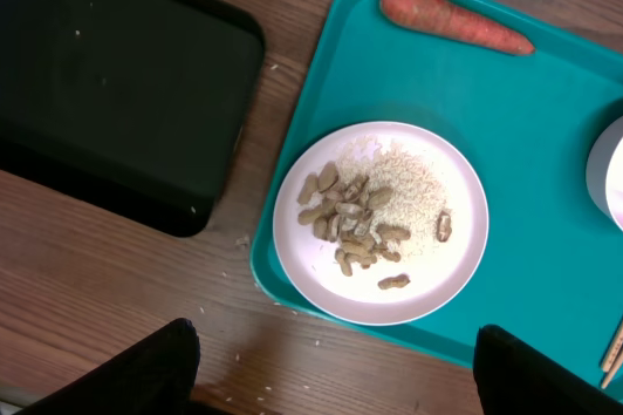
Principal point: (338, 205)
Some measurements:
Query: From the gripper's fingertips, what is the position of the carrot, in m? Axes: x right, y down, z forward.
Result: 0.060, -0.176, 0.183
